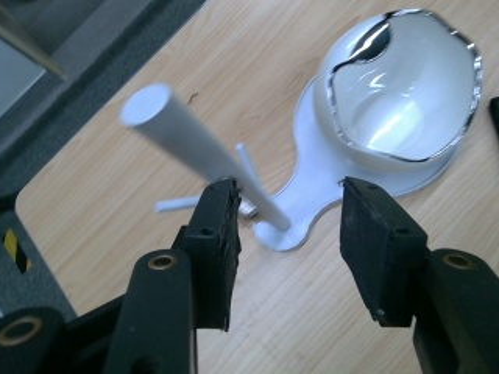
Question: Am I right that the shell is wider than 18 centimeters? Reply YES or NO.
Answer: NO

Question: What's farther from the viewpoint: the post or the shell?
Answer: shell

